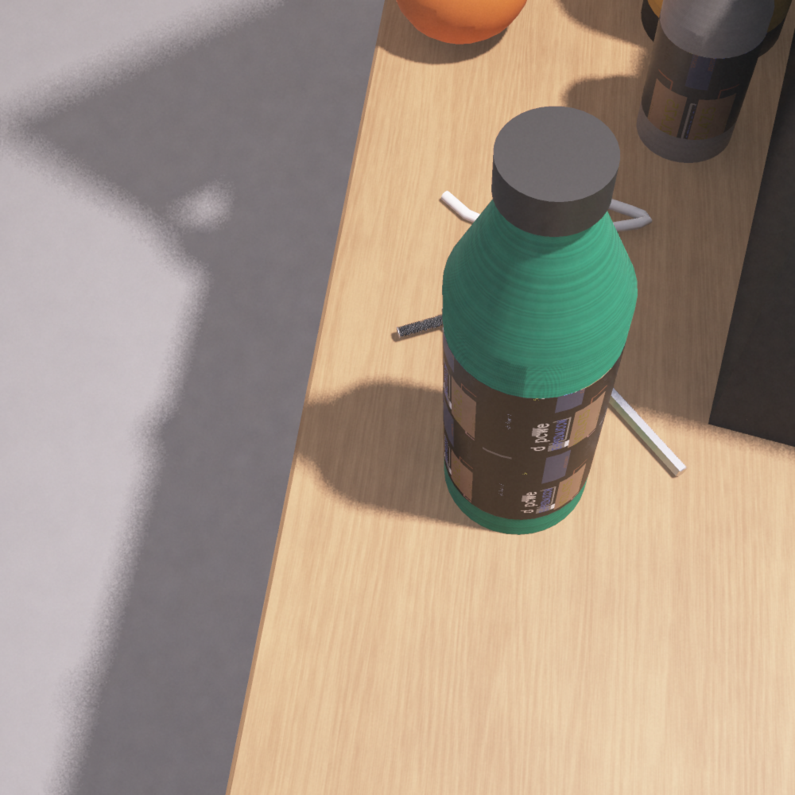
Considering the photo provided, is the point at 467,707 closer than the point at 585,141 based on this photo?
No

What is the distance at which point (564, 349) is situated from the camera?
0.276m

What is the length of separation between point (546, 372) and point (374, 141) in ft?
0.779

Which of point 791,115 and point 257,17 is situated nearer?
point 791,115

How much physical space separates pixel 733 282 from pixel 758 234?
1.16 inches

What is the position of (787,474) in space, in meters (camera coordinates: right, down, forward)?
(0.148, 0.029, 0.394)

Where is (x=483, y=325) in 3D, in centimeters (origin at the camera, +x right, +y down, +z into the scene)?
(2.3, -1.9, 27.9)

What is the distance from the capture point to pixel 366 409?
1.363 feet

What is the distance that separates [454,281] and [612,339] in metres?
0.046

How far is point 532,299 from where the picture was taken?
0.267m

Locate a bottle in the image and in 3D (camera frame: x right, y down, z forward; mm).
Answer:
[534,323], at (36, -19, 271)

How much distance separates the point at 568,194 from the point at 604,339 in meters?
0.053

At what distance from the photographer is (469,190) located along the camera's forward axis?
0.468 m

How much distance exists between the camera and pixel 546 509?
368 millimetres

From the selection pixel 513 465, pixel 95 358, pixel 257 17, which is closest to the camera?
pixel 513 465

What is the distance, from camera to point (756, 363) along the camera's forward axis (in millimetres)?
361

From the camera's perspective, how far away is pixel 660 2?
488 millimetres

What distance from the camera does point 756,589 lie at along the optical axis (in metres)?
0.373
